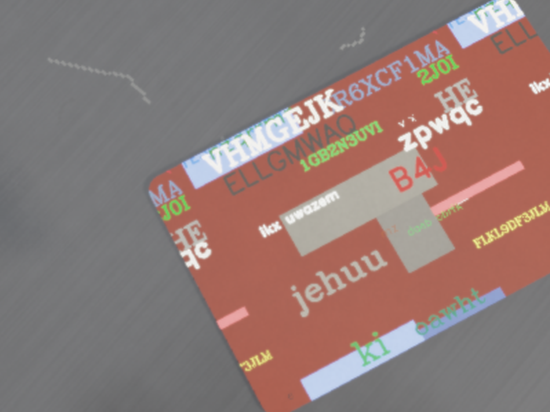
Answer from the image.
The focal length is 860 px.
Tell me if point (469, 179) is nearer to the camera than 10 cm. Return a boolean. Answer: False
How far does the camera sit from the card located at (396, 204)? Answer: Around 17.6 cm.
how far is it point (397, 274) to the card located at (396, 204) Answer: Around 1.4 cm.
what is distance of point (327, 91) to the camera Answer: Around 18.0 cm.
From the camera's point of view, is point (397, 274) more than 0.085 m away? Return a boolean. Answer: True
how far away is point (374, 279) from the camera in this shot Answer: Around 17.2 cm.
